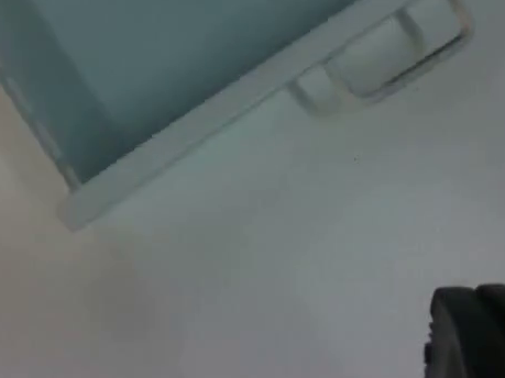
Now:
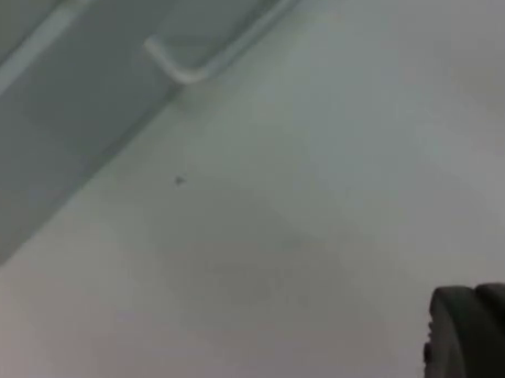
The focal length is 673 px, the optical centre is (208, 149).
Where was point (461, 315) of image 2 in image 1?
on the gripper
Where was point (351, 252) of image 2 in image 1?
[247, 12]
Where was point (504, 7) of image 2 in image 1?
out of view
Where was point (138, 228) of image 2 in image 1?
out of view
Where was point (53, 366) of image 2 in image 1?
out of view
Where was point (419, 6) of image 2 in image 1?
out of view
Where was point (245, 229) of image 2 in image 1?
out of view
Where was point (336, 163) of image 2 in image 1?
out of view
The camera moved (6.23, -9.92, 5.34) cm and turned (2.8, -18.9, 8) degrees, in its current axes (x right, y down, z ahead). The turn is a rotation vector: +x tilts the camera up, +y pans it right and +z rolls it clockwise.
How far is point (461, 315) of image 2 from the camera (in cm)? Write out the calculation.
In image 1: it moves with the camera, so can't triangulate
Depth by eye ~ 10.4 cm
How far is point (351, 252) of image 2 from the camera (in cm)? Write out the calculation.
In image 1: (247, 12)
Lens distortion: small
Corrected for the turn = (247, 12) rotated by (-2.8, 18.9, -8) degrees = (461, 17)
Shift in y = 17 - 252 = -235 px
Pixels from centre = 17 - 149 = -132 px
Depth = (focal length * move down - pixels from centre * move ahead) / shift = (673 * (-9.92) - (-132) * 5.34) / (-235) = (-6676.16 - (-704.88)) / (-235) = -5971.28 / (-235) = 25.4 cm
